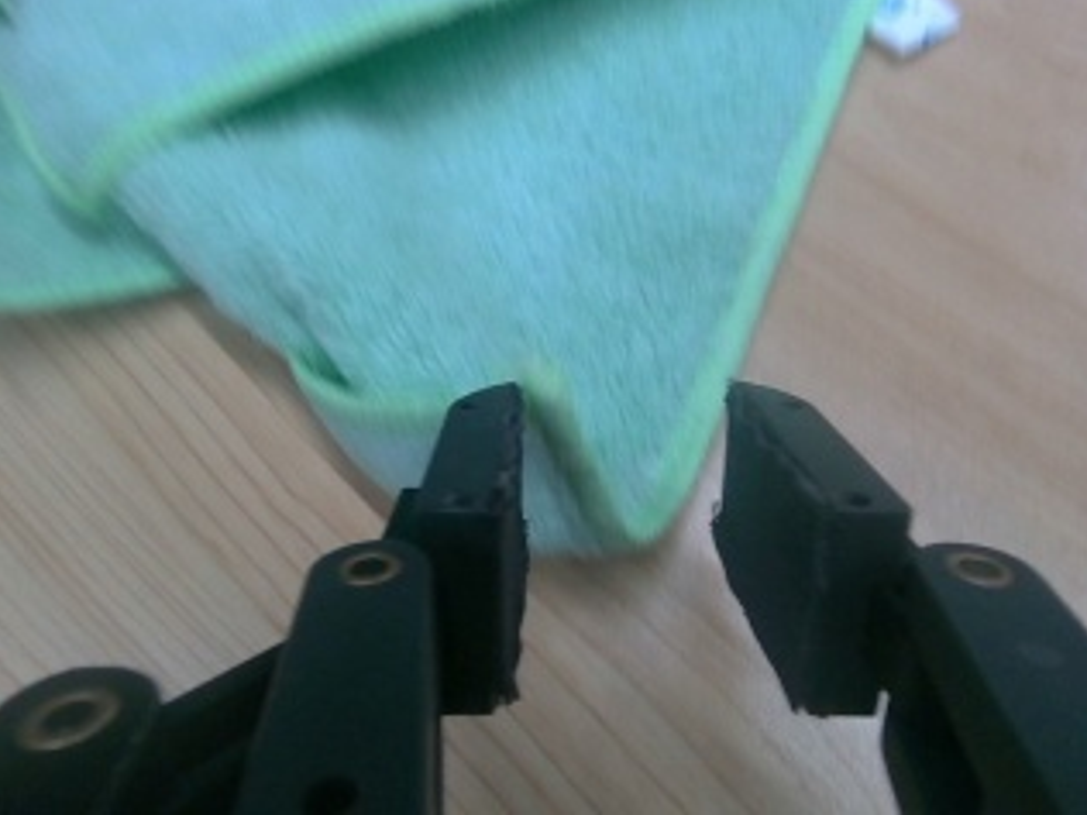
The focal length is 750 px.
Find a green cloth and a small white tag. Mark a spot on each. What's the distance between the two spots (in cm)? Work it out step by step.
Green cloth: at (466, 180), depth ≈ 18.0 cm
Small white tag: at (916, 25), depth ≈ 18.9 cm
Gap in the image plane ≈ 12.1 cm
Depth gap = 18.9 − 18.0 = 0.9 cm
Distance = √(gap in the image plane² + depth gap²) = √(12.1² + 0.9²) = 12.1 cm
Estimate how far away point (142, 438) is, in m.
0.165
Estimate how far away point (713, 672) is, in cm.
13.1
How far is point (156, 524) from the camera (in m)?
0.156
